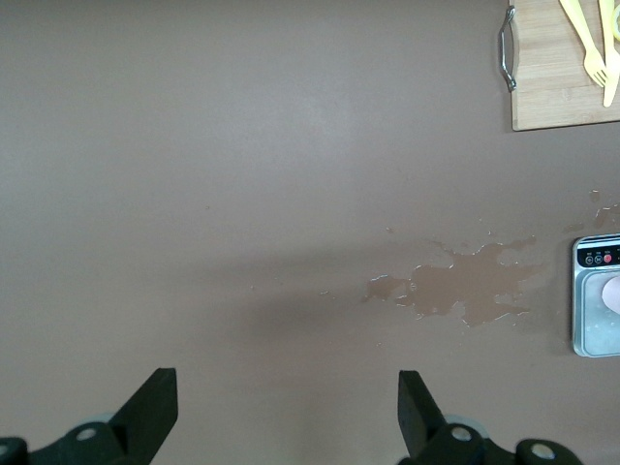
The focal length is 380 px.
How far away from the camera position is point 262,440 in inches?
25.84

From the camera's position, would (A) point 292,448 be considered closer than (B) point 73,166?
No

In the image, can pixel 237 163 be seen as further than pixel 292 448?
No

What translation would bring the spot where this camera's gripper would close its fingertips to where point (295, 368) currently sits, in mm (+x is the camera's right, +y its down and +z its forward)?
(-19, 161, 472)

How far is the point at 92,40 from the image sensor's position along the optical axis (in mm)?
548

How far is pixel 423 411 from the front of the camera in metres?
0.12

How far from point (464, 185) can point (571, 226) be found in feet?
0.63

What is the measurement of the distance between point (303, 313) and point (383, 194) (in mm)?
233

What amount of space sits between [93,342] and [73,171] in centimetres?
28.1

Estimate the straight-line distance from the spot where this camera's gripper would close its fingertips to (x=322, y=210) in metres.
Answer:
0.44

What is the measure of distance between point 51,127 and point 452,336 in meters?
0.72

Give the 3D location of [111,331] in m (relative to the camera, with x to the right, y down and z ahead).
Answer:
(-0.335, 0.158, 0.621)

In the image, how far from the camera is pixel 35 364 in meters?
0.63

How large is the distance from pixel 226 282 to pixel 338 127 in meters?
0.30

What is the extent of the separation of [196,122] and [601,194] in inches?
25.55

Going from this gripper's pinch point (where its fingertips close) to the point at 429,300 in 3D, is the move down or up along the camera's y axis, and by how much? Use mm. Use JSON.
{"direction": "down", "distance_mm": 44}

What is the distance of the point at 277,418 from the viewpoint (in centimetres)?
65.0

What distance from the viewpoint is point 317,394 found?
2.113ft

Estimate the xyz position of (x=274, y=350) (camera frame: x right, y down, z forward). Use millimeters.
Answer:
(-64, 190, 630)

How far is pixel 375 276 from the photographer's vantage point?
2.011ft

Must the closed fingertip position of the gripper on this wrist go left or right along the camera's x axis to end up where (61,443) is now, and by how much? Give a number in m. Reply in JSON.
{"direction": "left", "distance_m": 0.057}

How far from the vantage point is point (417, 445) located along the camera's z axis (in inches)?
4.89

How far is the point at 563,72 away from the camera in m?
0.56

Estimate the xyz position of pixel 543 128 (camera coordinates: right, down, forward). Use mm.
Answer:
(358, -168, 576)
